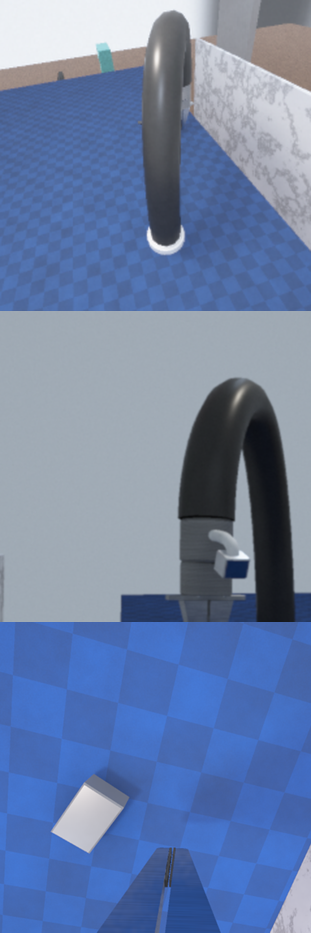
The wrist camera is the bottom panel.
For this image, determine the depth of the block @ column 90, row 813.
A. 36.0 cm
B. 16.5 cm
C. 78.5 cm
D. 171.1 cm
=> B.
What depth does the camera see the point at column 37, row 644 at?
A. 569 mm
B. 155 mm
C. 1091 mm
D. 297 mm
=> B.
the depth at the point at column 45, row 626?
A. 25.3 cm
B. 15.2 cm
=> B.
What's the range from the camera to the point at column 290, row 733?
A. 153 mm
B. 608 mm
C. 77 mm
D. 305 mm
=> A.
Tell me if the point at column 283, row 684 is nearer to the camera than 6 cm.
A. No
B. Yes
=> A.
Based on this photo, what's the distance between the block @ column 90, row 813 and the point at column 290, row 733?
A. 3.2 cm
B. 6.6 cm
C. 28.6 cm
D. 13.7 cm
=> D.
